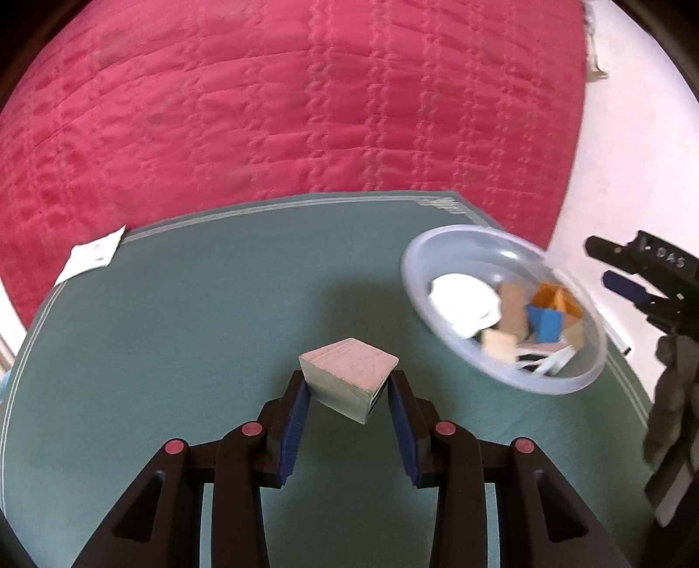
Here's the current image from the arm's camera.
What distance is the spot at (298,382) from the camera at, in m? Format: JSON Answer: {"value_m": 0.106}
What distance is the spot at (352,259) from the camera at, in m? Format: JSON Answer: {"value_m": 0.288}
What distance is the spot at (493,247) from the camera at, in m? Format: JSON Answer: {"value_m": 0.294}
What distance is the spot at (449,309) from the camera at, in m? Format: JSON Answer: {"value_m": 0.202}
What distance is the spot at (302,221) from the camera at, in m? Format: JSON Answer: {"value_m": 0.350}
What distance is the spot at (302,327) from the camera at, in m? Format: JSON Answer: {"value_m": 0.215}
